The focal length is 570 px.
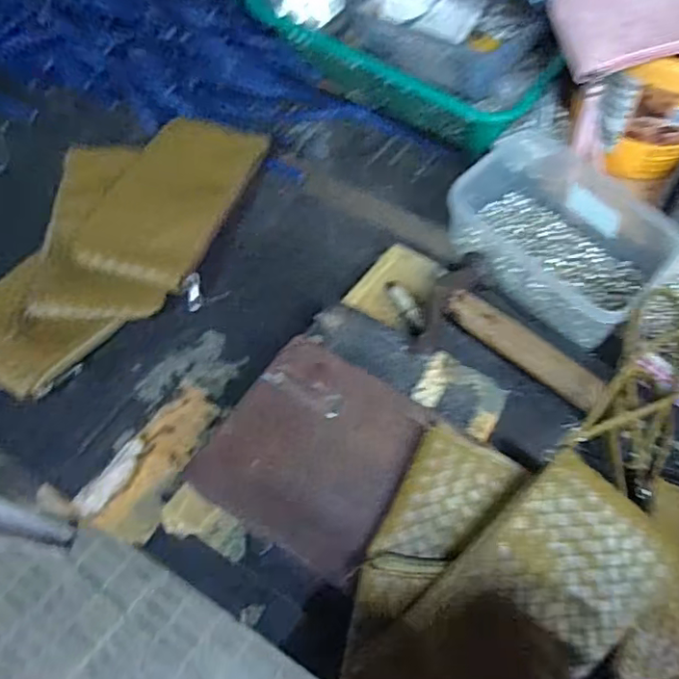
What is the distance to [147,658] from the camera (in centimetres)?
116.2

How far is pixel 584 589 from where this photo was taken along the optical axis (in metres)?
0.33

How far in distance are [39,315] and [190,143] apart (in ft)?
0.75

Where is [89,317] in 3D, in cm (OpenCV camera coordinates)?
(-21.3, -1.8, 54.1)

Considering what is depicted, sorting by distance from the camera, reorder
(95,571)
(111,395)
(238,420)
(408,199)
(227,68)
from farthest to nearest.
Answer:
(95,571), (227,68), (408,199), (111,395), (238,420)

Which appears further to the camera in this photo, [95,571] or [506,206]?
[95,571]

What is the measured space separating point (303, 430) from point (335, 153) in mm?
342

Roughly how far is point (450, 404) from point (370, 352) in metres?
0.08

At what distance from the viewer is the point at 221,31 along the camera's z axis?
65.1 centimetres

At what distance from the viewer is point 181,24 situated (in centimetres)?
63.6

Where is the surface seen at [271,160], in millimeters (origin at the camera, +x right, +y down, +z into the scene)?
(-67, -188, 623)

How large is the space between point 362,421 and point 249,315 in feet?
0.61

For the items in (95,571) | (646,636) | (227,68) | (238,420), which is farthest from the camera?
(95,571)

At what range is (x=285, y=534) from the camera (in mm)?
392

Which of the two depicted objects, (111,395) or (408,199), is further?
(408,199)

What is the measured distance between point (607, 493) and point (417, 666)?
159mm

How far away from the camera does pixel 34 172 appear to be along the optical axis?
65.8 centimetres

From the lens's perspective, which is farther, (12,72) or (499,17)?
(12,72)

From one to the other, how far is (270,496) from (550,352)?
24.9cm

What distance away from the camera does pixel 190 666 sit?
45.02 inches

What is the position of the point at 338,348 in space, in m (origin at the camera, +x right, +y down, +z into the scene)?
(0.002, 0.008, 0.459)

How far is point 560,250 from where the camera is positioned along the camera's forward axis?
55.1 cm

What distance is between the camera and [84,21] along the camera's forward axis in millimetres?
662
